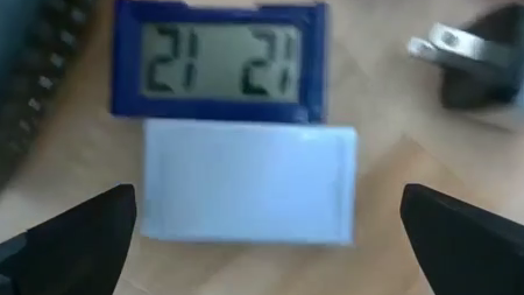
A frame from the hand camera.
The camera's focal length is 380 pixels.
If the arm jogs its gripper a bit to the right in the camera image, does that move it toward or away from the short silver-and-black plug adapter?
Answer:
toward
Hit the short silver-and-black plug adapter from its right side, as seen in the image: would it move toward the picture's middle?
Answer:
yes
